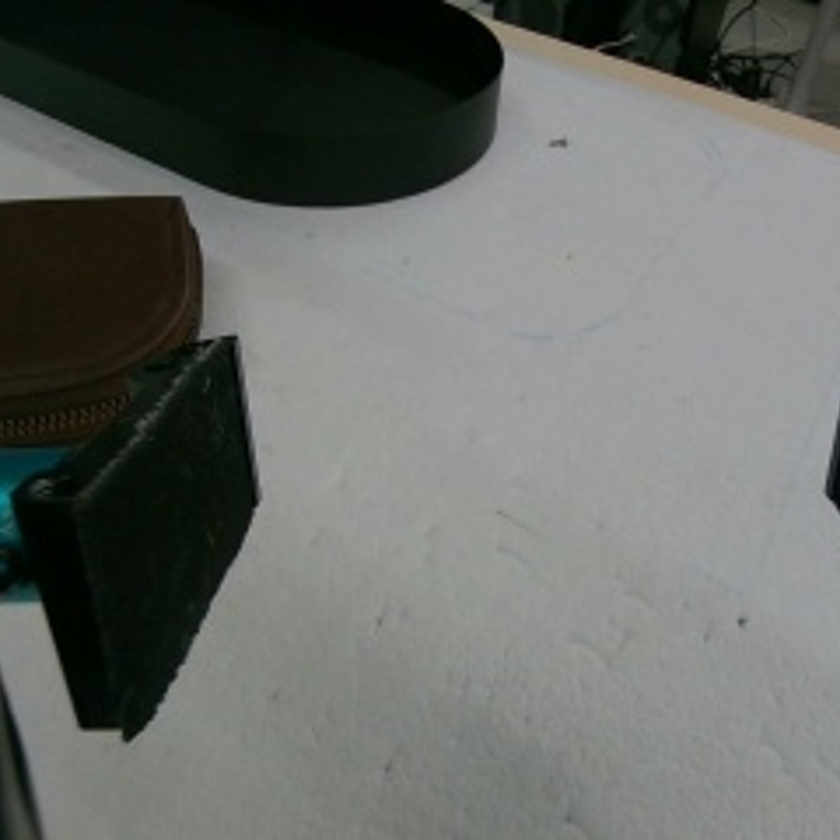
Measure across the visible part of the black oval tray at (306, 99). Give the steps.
True span ~ 20.3 cm
Edge pixels: (22, 103), (495, 103)
Apparent span = 495 - 22 = 473 px
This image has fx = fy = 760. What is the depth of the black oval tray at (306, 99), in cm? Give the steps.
Distance from the camera = focal length * true span / apparent span = 760 * 20.3 / 473 = 32.6 cm
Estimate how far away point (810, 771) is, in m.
0.16
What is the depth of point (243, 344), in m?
0.23
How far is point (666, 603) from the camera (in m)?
0.18
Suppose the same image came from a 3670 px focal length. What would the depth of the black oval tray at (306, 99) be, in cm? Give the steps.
Distance from the camera = focal length * true span / apparent span = 3670 * 20.3 / 473 = 157.5 cm
